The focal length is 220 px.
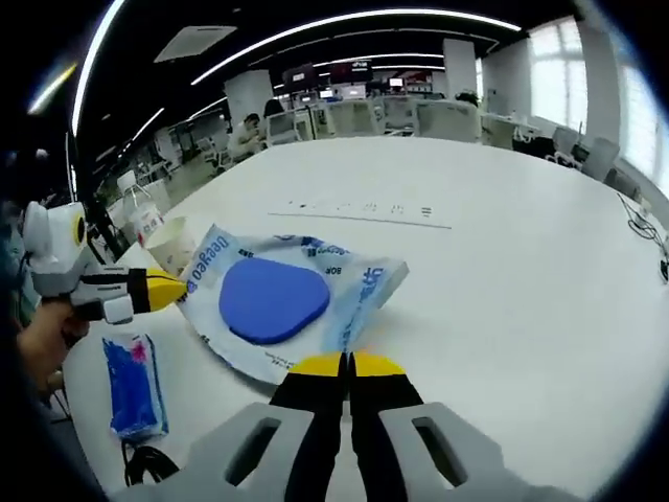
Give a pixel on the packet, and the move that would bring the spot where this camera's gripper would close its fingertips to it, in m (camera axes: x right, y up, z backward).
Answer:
(371, 290), offset (0.008, 0.032, -0.020)

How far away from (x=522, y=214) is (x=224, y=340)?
0.436 m

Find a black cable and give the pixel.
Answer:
(146, 462)

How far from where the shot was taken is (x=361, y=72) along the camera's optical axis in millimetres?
2277

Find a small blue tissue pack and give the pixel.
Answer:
(134,385)

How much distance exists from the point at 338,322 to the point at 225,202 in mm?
448

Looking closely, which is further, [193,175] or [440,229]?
[193,175]

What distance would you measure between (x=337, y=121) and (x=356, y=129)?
19.6 cm

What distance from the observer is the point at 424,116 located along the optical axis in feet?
4.416

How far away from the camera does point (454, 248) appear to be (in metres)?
0.238

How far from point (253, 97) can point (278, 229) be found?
239.38 inches

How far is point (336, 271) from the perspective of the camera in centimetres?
17.8

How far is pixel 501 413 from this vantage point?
0.098 m

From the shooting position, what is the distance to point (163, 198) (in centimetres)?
142.0

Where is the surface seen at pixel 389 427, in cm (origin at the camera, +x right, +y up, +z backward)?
(1.3, -5.0, -4.9)

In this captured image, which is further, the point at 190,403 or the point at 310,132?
the point at 310,132

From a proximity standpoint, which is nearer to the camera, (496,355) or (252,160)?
(496,355)

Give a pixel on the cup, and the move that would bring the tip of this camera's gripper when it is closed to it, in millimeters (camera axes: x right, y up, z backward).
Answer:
(172, 243), offset (-207, 69, -70)

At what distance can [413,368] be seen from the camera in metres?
0.145

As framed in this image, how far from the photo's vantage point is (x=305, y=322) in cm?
15.7

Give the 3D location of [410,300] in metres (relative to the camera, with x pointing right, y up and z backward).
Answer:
(0.061, -0.042, -0.194)
